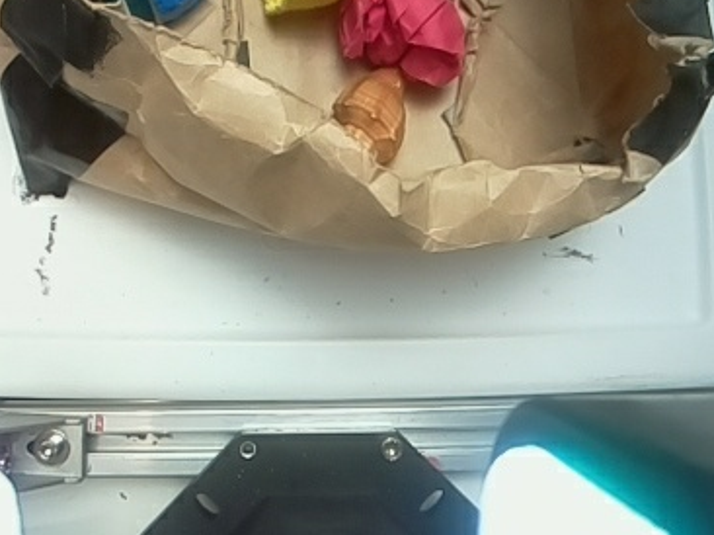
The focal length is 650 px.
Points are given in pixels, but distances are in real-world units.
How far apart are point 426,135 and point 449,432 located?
13.3 centimetres

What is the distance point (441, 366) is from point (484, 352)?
0.066 ft

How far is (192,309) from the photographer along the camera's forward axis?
0.28 m

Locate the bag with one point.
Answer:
[221, 155]

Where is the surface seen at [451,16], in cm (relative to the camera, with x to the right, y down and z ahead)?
(4.0, -10.3, 26.8)

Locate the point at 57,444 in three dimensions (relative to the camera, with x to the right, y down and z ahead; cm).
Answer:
(-13.0, 7.9, 26.9)

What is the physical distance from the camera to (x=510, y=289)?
301mm

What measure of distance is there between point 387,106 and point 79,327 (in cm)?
16.5

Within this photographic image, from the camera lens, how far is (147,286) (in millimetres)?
274

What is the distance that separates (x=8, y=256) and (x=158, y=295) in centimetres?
7.0

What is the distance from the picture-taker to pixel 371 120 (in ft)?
0.91

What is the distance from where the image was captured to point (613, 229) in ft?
1.02

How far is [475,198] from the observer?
20.7cm

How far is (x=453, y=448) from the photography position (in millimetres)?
299

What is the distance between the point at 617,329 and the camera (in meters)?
0.31

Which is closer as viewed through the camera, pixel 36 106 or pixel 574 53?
pixel 36 106

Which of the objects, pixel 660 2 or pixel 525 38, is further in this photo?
pixel 525 38
